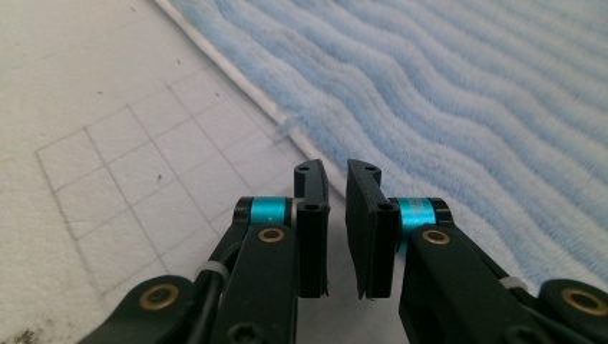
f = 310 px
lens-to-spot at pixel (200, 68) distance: 15.6 centimeters.
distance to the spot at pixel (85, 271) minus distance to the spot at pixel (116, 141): -2.8 centimeters.
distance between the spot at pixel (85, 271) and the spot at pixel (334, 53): 14.4 centimeters.
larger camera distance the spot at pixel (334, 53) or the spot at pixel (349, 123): The spot at pixel (334, 53).
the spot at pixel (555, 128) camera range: 14.2 centimeters.
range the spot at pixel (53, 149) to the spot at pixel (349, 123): 12.6 centimeters.
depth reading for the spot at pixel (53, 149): 12.9 centimeters.
